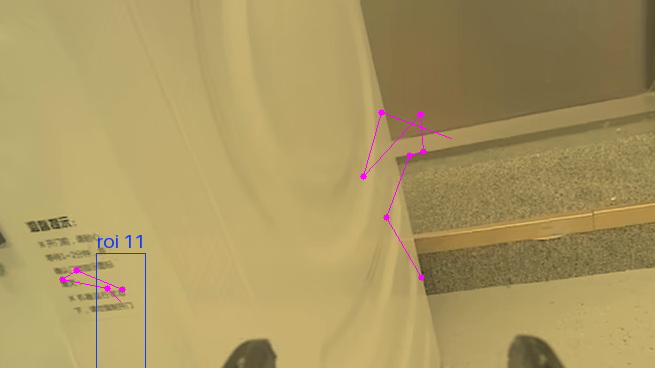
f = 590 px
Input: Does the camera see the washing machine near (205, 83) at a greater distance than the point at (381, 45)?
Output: no
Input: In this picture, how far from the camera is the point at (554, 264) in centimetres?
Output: Relative to the camera, the point at (554, 264) sits at a depth of 90.3 centimeters.
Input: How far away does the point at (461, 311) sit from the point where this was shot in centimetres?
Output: The point at (461, 311) has a depth from the camera of 90.2 centimeters.
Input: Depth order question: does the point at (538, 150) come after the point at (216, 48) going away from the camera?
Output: yes
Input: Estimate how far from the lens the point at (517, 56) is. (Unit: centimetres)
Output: The distance between the lens and the point at (517, 56) is 109.2 centimeters.
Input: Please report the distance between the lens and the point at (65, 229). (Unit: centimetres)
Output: The range from the camera to the point at (65, 229) is 25.2 centimeters.
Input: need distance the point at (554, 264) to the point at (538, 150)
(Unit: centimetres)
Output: The actual distance between the point at (554, 264) and the point at (538, 150) is close to 26.5 centimeters.
